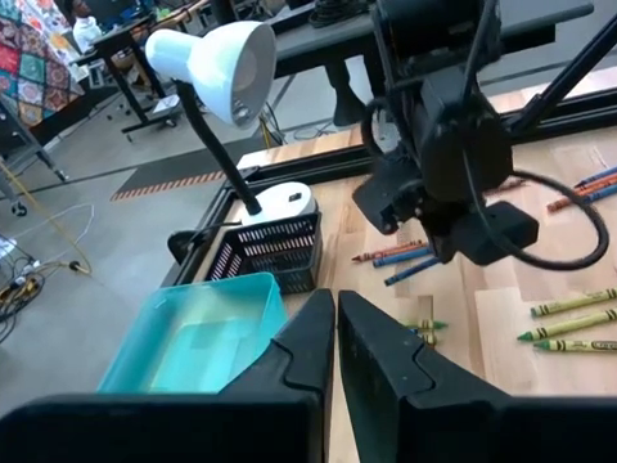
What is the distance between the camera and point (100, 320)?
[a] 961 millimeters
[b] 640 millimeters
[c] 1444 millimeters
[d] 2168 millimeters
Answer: [d]
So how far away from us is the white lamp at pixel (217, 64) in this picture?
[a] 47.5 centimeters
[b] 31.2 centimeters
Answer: [a]
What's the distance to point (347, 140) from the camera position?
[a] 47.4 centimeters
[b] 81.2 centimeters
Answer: [b]
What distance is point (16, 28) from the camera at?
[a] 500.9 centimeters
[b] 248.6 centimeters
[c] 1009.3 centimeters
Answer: [a]
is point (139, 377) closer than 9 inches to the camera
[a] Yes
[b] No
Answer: [b]
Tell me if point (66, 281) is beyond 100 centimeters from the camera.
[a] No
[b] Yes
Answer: [b]
